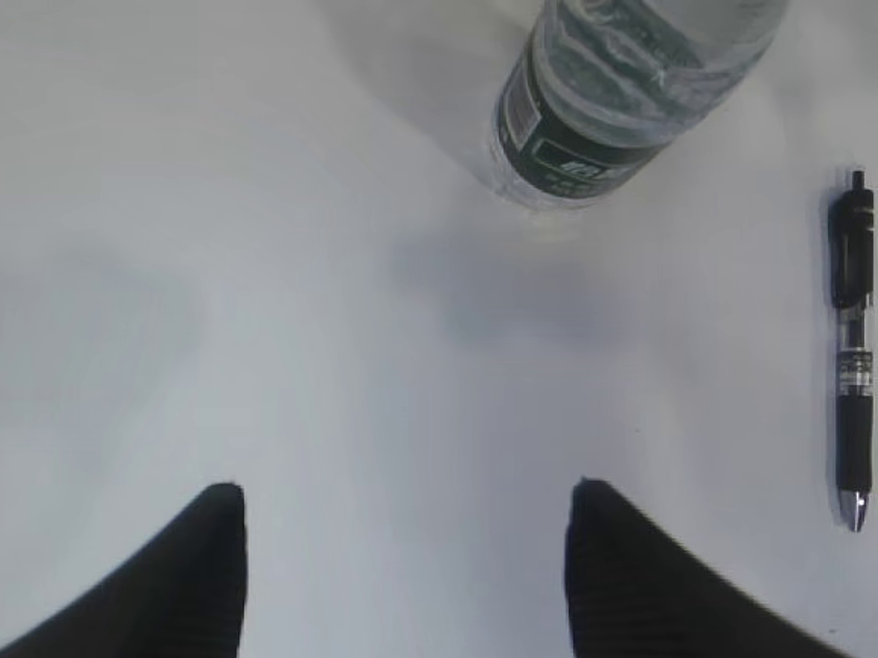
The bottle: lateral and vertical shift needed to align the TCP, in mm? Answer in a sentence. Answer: You'd go 54 mm right and 67 mm up.
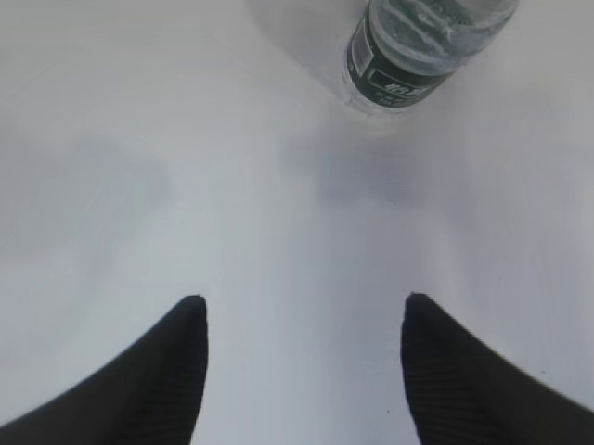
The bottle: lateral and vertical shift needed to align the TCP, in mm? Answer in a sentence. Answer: You'd go 46 mm right and 68 mm up.
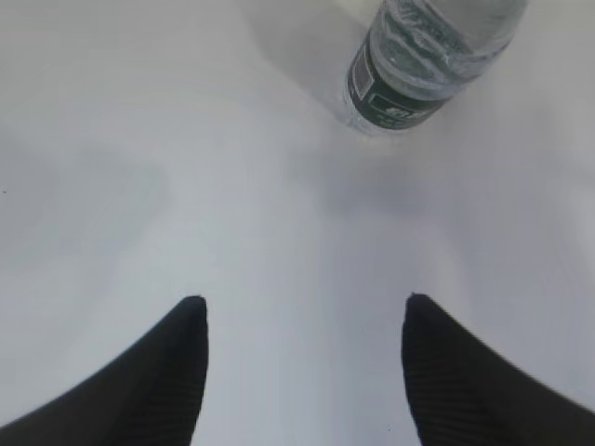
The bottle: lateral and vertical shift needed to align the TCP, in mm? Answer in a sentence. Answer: You'd go 49 mm right and 66 mm up.
